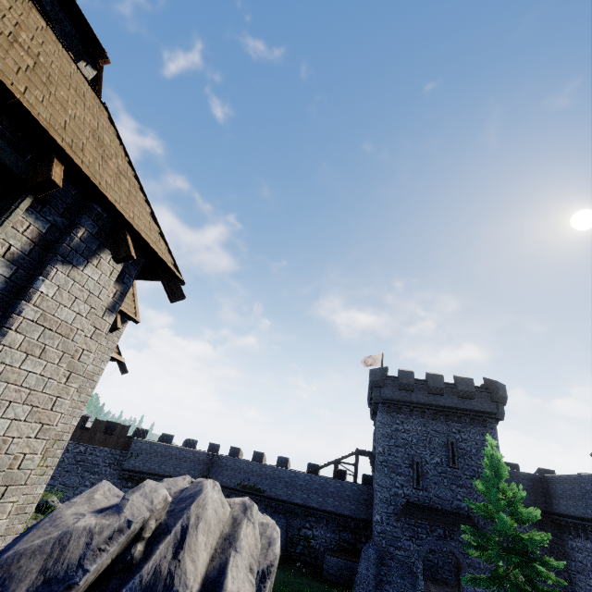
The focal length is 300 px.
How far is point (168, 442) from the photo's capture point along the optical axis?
33.4 meters

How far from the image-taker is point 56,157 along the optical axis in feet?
12.4

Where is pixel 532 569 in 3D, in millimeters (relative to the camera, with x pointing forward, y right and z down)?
(14148, 11297, 13065)

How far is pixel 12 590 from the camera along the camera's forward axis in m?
3.79

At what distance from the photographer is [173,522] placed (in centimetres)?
553

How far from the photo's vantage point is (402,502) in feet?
78.9

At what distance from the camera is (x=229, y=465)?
30.7 m

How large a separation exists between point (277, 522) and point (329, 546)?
4.96 m

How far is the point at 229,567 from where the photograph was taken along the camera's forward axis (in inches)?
205

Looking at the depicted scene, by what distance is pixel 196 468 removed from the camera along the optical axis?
3030cm

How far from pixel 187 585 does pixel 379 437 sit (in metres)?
25.3

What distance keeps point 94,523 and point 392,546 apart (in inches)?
1034

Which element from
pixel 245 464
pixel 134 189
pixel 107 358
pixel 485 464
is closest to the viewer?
pixel 134 189

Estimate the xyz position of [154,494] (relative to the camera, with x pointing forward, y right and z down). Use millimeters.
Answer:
(5438, -2608, 3645)

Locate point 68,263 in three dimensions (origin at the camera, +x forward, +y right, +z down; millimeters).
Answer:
(4227, -3243, -469)

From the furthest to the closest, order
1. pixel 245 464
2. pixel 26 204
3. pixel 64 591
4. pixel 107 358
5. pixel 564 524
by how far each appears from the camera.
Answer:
pixel 245 464 → pixel 564 524 → pixel 107 358 → pixel 64 591 → pixel 26 204

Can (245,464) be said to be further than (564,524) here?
Yes

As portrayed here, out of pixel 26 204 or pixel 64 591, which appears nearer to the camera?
pixel 26 204

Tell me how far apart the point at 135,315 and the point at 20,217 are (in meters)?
5.67

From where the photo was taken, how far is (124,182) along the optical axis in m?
5.59

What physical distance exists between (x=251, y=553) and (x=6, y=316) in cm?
583

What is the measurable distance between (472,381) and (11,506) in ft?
101
